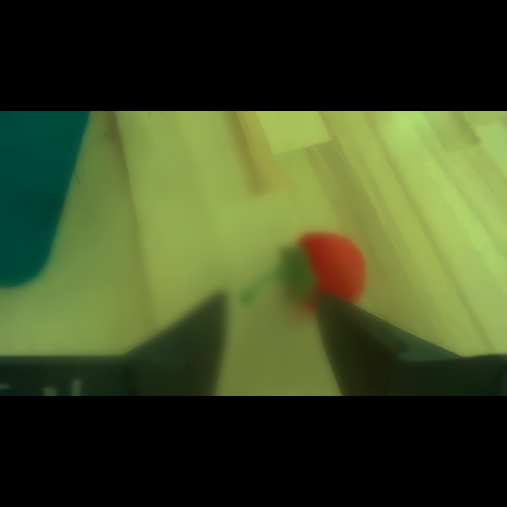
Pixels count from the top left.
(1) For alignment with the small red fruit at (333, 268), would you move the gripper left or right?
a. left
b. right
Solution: b
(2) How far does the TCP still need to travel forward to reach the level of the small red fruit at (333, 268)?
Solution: 10 mm.
